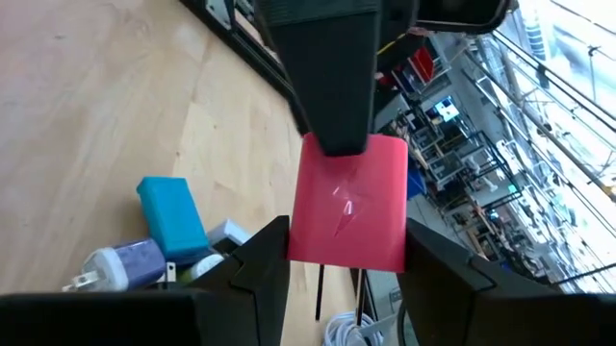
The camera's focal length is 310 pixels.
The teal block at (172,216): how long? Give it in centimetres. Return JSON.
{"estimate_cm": 7}
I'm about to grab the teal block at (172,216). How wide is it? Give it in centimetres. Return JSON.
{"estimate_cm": 4}
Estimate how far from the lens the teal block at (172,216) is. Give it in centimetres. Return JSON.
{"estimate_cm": 22}
